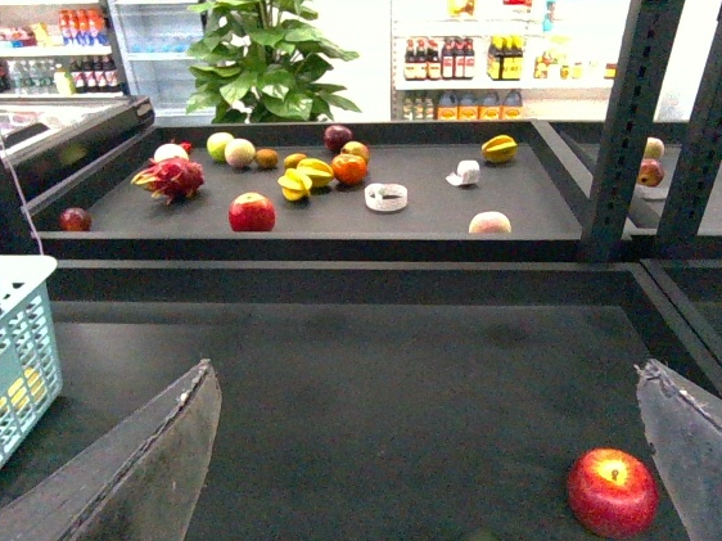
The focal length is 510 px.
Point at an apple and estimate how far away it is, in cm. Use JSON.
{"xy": [613, 492], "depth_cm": 48.2}
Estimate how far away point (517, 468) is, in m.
0.572
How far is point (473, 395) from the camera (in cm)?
67.0
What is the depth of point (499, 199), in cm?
118.5
